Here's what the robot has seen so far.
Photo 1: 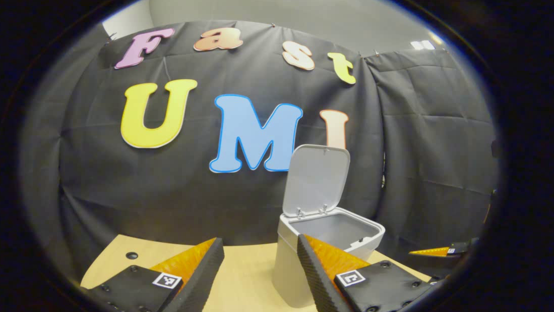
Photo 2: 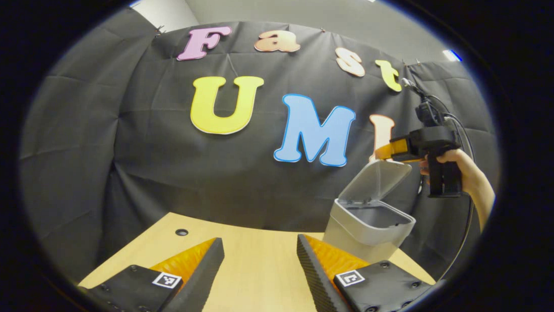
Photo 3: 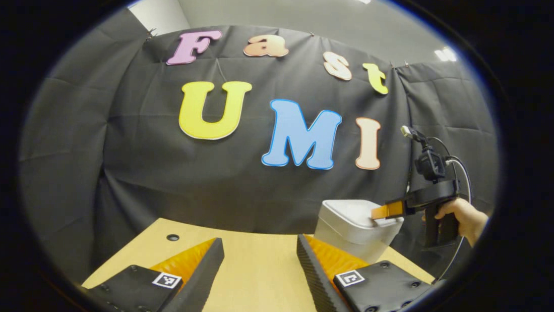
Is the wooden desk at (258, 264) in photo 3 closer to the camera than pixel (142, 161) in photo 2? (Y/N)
Y
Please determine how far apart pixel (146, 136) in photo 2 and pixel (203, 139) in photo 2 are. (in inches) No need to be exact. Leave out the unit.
12
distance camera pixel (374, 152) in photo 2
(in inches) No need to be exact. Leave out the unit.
23
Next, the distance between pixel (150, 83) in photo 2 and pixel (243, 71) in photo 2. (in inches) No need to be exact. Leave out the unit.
19
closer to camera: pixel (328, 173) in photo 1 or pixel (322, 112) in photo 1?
pixel (328, 173) in photo 1
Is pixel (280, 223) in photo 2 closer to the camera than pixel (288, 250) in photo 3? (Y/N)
N
